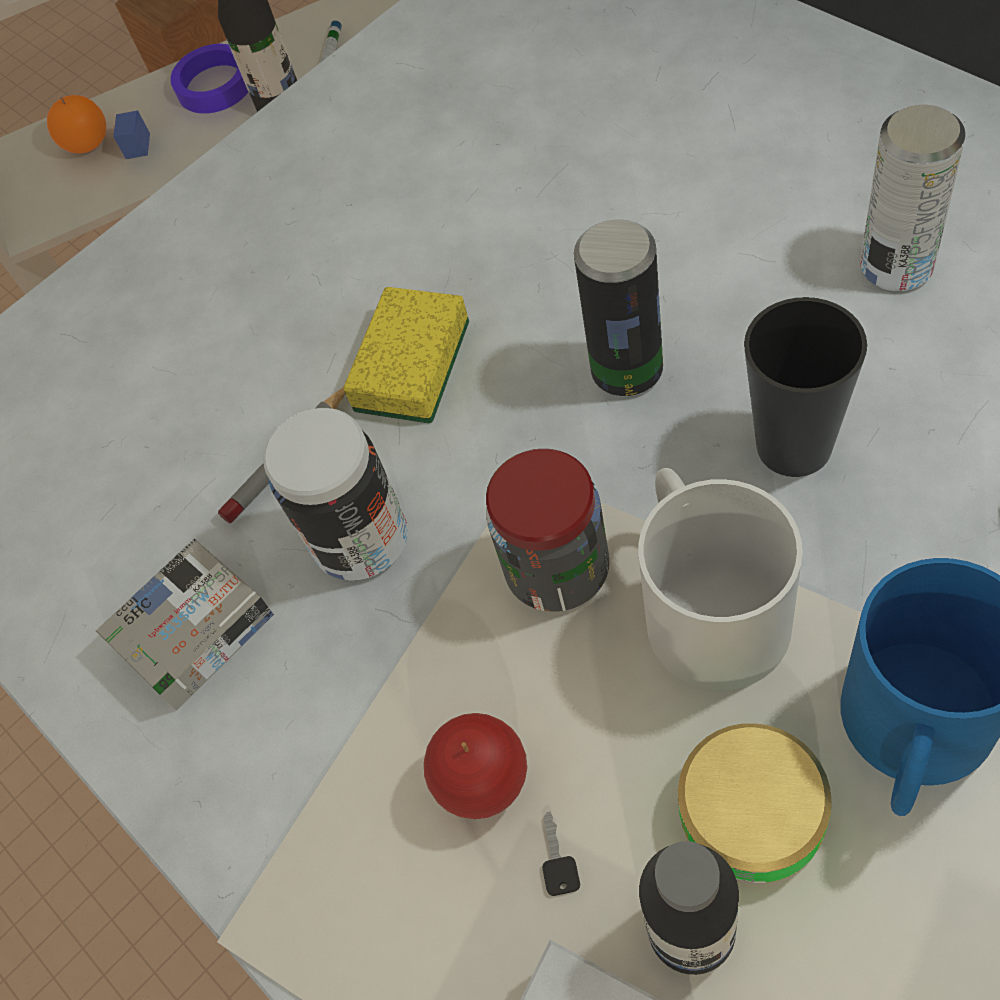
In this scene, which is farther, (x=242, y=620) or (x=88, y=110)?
(x=88, y=110)

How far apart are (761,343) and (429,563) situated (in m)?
0.266

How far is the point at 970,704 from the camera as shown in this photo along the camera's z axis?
704mm

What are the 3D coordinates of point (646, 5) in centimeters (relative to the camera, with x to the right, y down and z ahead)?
(13.3, -44.9, 107.7)

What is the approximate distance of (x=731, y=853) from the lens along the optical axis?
2.136 ft

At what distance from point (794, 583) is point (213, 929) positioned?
0.400 meters

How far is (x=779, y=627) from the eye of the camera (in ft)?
2.247

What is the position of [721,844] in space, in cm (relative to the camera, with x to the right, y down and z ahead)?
(12.2, 19.0, 65.4)

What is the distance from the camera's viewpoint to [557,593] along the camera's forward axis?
751mm

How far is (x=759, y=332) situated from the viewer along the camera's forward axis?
747 mm

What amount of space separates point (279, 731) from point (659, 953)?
280mm

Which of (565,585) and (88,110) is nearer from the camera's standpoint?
(565,585)

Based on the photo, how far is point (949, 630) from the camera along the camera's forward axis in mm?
700

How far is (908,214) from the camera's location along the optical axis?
2.629 ft

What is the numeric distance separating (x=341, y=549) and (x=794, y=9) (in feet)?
2.127

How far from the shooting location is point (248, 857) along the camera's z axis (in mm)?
731

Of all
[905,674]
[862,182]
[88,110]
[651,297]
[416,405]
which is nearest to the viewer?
[905,674]
